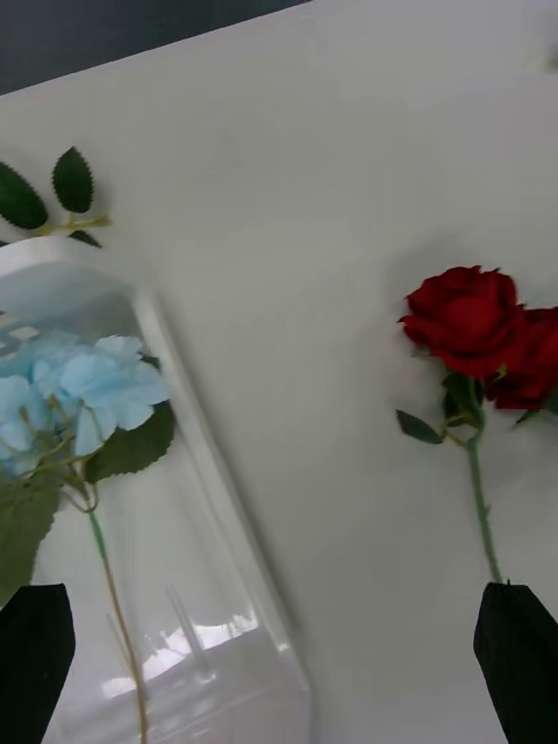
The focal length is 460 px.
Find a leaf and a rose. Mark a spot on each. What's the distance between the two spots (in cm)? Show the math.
Leaf: at (72, 179), depth ~ 32.5 cm
Rose: at (473, 321), depth ~ 31.9 cm
Gap across the image ~ 30.2 cm
Depth gap = 32.5 - 31.9 = 0.6 cm
Distance = sqrt(gap across the image**2 + depth gap**2) = sqrt(30.2**2 + 0.6**2) = 30.2 cm
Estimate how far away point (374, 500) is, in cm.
38.0
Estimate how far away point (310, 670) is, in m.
0.372
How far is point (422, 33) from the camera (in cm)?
39.1
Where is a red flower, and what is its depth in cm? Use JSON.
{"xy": [535, 370], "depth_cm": 34.0}
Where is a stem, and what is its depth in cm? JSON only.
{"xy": [95, 526], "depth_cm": 33.8}
